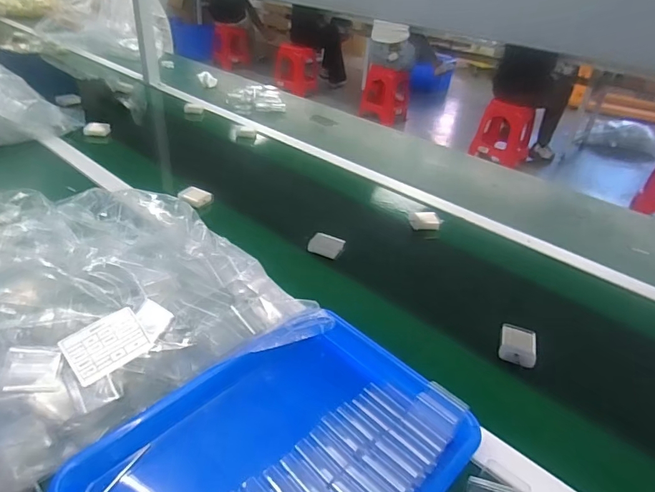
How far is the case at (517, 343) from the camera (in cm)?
56.4
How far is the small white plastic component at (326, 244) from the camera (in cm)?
71.6
